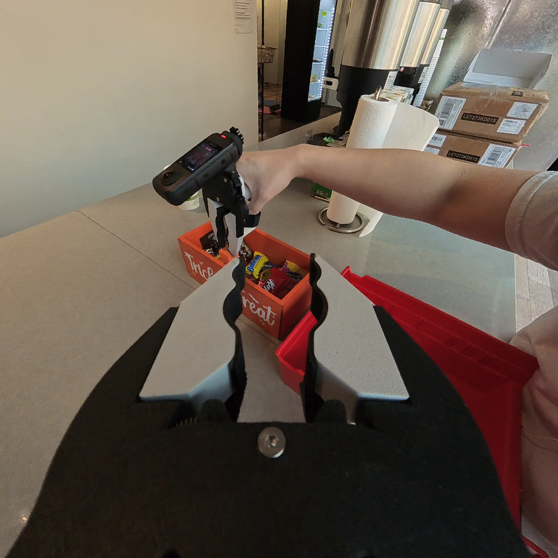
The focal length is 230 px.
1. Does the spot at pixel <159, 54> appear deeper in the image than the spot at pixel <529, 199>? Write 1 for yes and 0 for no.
1
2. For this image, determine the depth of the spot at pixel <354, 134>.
1.7 ft
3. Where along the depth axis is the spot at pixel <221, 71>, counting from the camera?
7.5 ft
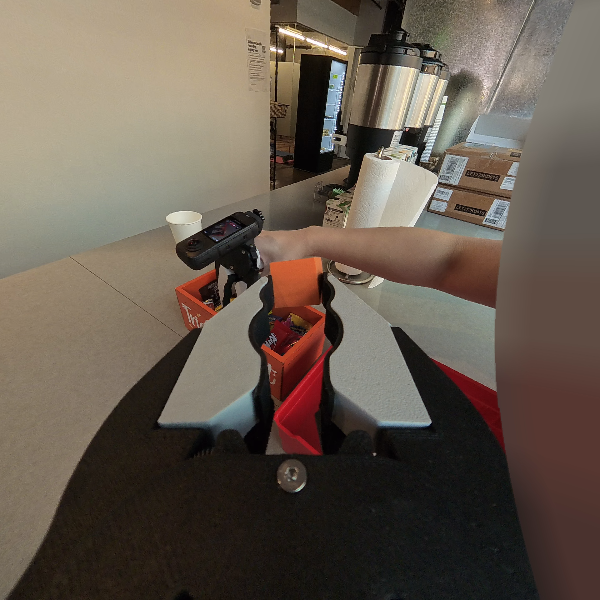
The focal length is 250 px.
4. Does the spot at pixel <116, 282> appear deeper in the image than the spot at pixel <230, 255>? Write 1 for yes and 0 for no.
1
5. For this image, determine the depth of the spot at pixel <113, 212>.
6.4 ft
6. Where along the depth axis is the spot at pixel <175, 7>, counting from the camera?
5.7 ft
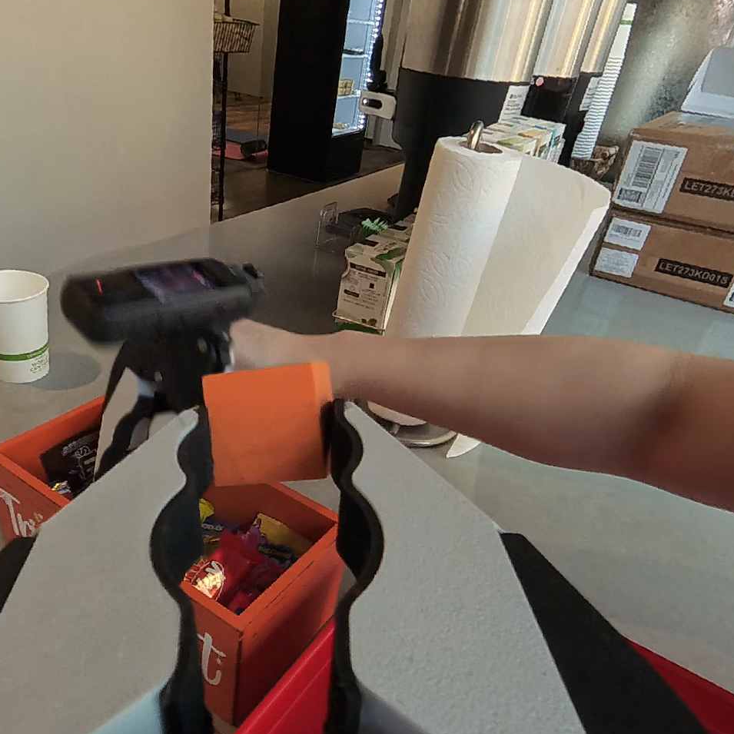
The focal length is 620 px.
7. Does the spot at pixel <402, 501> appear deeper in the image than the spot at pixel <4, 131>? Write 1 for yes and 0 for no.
0
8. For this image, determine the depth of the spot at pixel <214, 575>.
1.3 ft
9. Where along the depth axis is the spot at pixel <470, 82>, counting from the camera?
3.8 ft
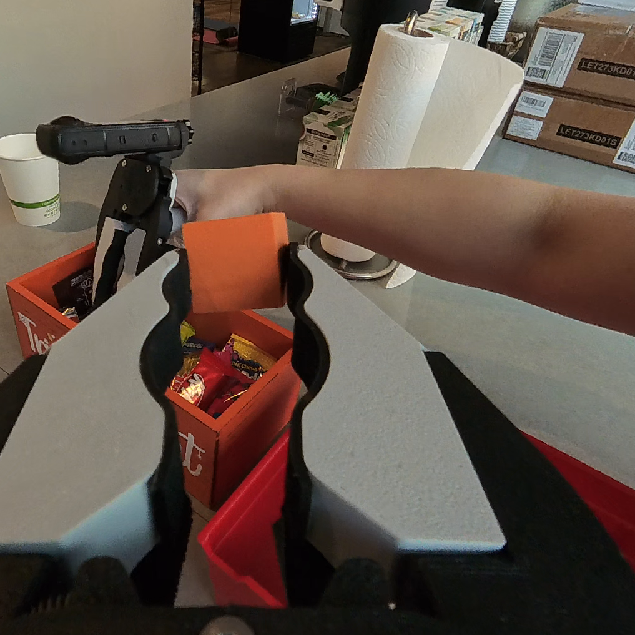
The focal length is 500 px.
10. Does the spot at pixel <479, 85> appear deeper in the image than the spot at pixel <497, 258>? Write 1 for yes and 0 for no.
1
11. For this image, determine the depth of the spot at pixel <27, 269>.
2.0 ft
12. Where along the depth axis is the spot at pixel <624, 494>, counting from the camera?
1.2 ft
